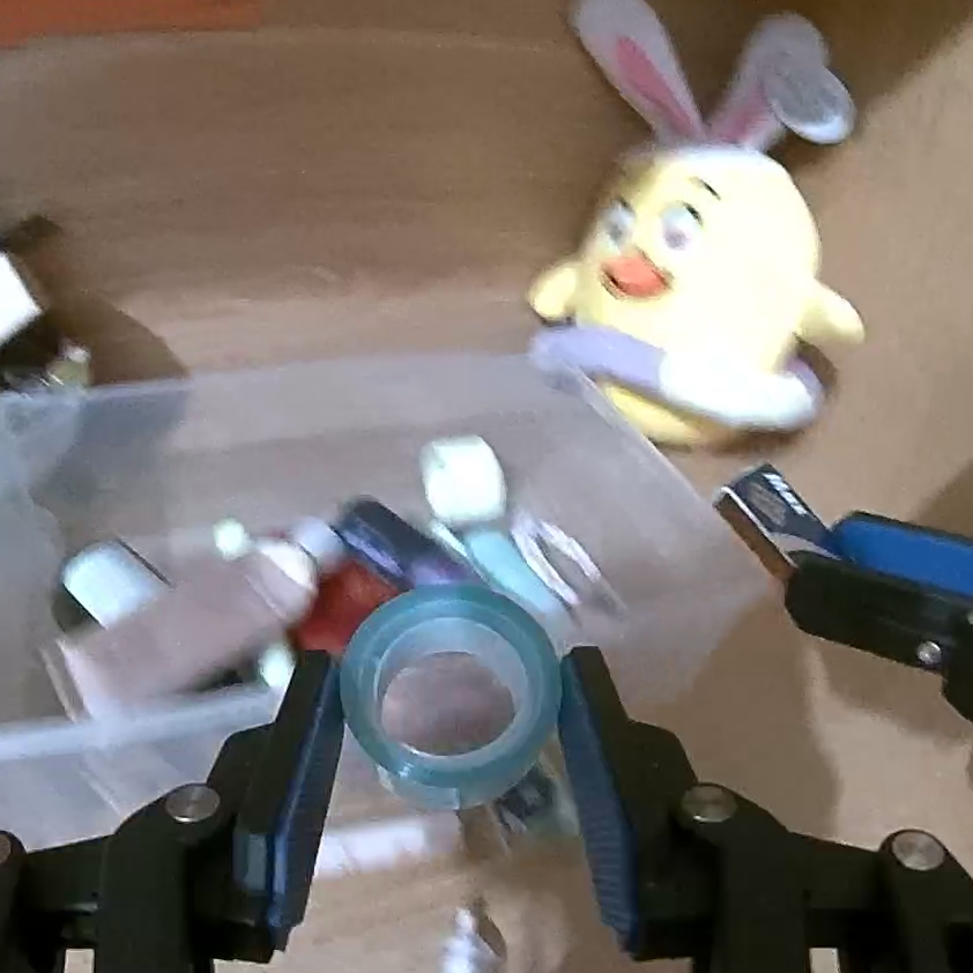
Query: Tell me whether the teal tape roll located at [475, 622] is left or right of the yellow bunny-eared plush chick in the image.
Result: left
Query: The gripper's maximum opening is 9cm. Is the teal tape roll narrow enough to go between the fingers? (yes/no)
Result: yes
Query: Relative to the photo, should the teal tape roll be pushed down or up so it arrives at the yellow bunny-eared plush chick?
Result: up
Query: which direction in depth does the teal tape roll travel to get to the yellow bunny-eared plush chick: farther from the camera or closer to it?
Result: farther
